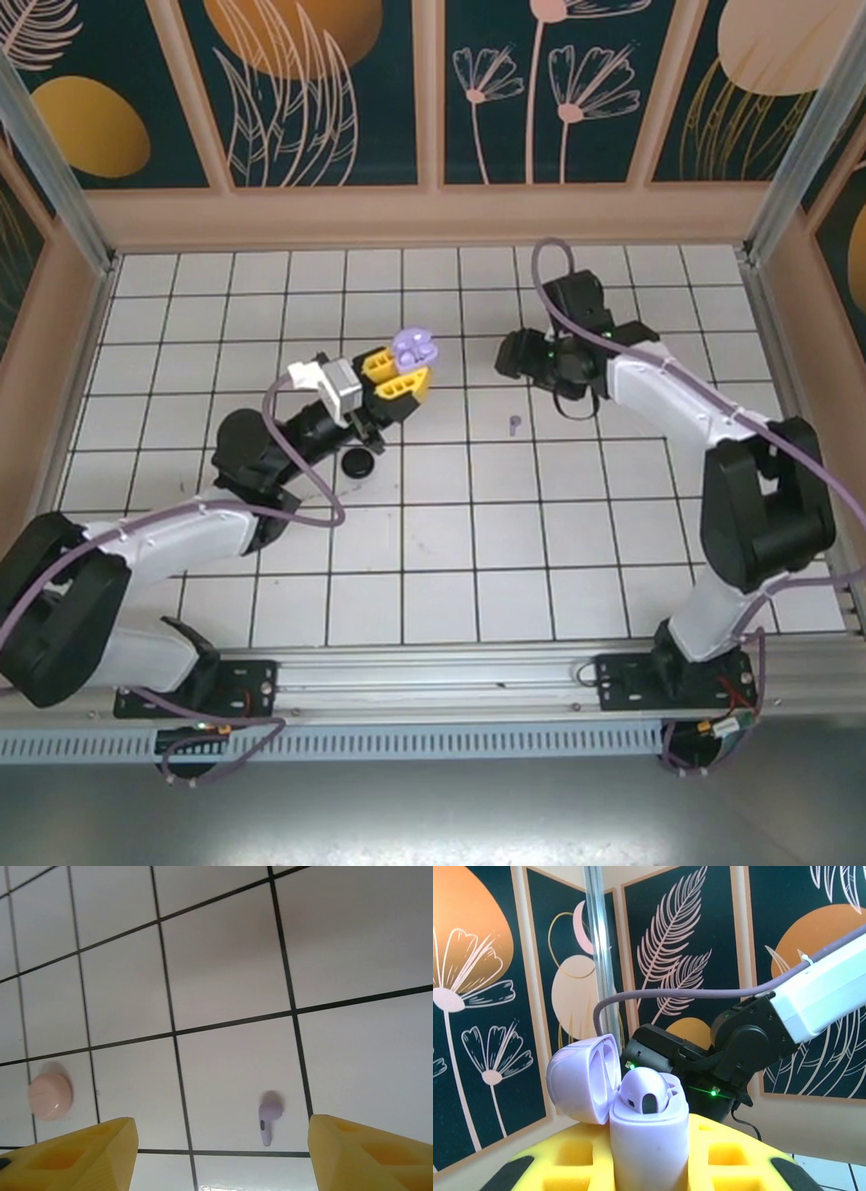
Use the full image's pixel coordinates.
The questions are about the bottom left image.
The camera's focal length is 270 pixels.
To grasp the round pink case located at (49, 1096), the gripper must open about five centimetres.
